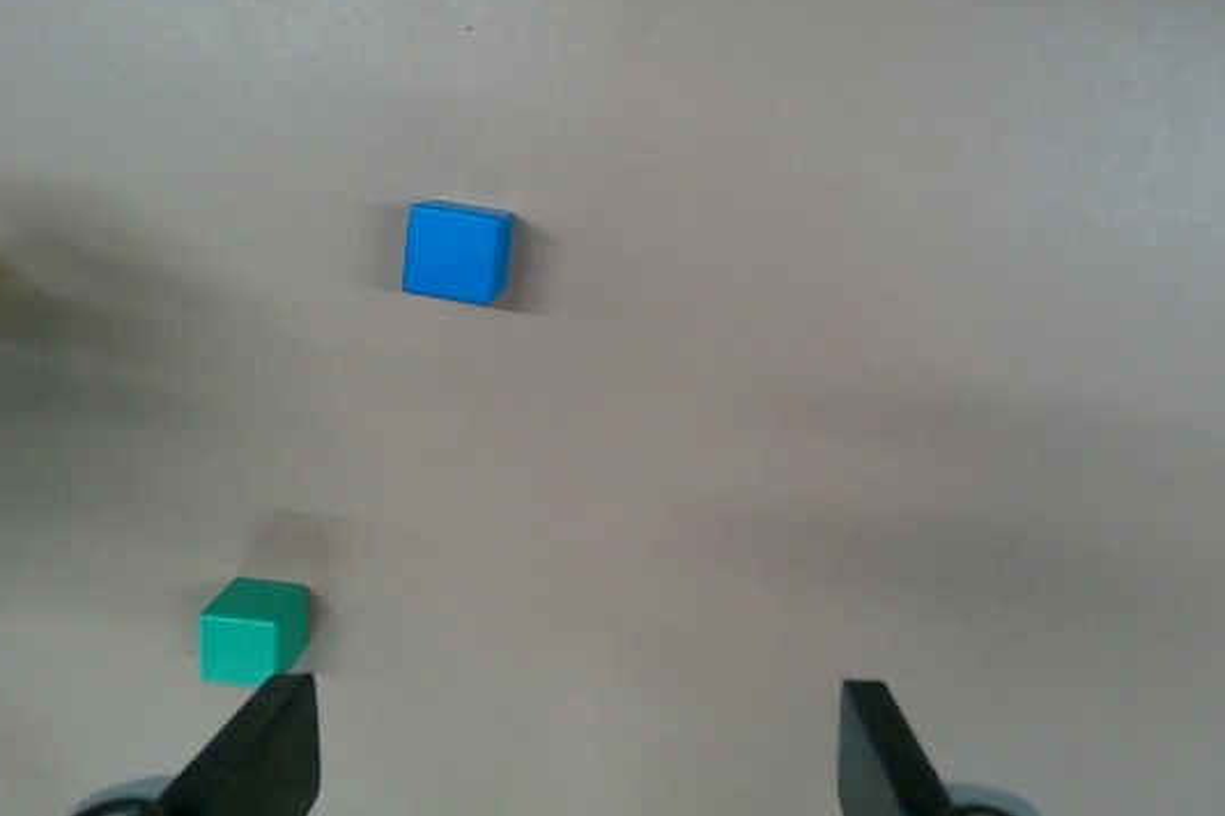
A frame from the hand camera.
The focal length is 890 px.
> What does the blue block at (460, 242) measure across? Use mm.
About 56 millimetres.
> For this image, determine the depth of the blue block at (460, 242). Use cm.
About 48.4 centimetres.
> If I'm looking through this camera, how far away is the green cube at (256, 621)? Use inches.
About 21.7 inches.
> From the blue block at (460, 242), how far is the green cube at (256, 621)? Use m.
About 0.275 metres.
